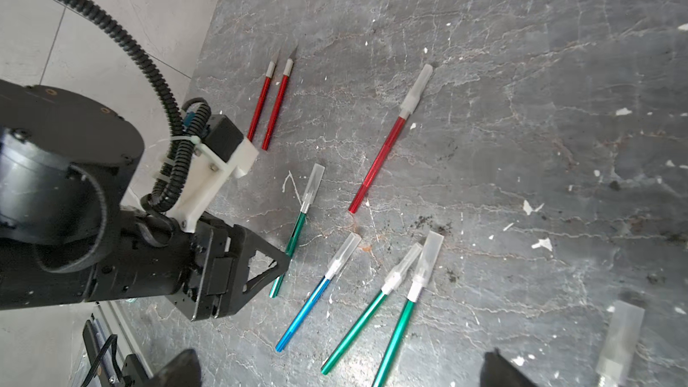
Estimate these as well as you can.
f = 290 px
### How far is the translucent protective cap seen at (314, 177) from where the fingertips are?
23.5 centimetres

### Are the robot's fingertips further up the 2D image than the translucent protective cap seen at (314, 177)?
no

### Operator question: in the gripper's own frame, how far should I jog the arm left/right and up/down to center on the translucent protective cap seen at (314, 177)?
left: 3.4 centimetres and down: 3.2 centimetres

